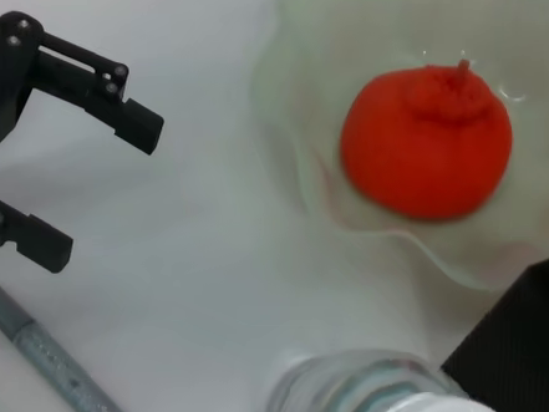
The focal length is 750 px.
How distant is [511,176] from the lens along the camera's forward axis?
42.8cm

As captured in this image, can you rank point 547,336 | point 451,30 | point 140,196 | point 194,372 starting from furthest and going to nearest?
point 451,30 → point 140,196 → point 194,372 → point 547,336

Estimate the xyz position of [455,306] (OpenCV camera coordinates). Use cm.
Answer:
(9.2, 5.1, 38.9)

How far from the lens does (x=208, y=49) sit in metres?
0.463

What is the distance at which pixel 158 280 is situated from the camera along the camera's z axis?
378mm

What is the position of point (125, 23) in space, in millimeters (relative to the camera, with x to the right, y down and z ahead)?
(-93, -114, 468)

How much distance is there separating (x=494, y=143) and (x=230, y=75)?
0.529 feet

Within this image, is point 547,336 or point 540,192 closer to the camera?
point 547,336

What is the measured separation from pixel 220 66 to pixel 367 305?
173 millimetres

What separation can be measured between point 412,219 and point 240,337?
0.372 ft

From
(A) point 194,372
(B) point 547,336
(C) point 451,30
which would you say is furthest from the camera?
(C) point 451,30

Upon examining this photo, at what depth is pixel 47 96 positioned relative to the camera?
0.431m

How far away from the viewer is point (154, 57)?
0.456 metres

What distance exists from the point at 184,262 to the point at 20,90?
13.9cm

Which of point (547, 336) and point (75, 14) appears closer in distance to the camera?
point (547, 336)

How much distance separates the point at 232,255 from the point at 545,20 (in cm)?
23.1

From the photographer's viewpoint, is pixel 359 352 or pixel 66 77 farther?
pixel 359 352

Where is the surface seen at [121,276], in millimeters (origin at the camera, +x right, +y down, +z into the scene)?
(-77, 36, 377)

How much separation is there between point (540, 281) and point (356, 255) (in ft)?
0.443

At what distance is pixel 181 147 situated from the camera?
0.422 meters

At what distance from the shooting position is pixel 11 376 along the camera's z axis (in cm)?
34.4

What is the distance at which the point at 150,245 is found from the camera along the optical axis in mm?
388

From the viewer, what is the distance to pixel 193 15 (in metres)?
0.477
